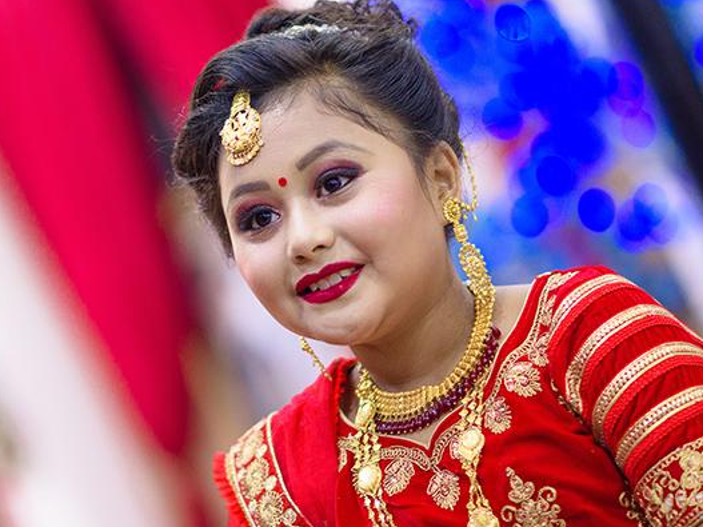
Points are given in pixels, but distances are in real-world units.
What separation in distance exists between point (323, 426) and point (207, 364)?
4341mm

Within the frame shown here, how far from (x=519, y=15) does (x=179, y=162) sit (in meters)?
2.25

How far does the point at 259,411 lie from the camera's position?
5531mm

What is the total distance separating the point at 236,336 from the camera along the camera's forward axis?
556cm

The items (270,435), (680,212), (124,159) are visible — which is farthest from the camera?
(124,159)

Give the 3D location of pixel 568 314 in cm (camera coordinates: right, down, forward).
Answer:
(19, 4, 121)

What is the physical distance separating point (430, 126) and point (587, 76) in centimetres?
219

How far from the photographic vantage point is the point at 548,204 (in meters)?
3.44

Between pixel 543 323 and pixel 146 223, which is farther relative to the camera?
pixel 146 223

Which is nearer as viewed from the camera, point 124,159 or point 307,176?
point 307,176

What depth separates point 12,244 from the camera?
587 cm

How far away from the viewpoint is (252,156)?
1185 millimetres

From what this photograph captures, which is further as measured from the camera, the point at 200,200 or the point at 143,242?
the point at 143,242

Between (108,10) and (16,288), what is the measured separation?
3.99ft

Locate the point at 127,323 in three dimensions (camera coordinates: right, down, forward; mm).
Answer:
(-886, 237, 5465)

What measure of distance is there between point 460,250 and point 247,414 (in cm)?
434

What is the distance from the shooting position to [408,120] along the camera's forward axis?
124 centimetres

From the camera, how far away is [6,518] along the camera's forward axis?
18.7 ft

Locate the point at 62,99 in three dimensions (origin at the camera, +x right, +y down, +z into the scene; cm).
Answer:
(-115, -65, 550)

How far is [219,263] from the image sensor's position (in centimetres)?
555

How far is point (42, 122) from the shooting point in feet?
18.3

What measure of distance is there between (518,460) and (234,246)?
309 millimetres

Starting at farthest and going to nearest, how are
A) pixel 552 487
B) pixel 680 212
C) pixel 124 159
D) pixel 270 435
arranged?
pixel 124 159 → pixel 680 212 → pixel 270 435 → pixel 552 487
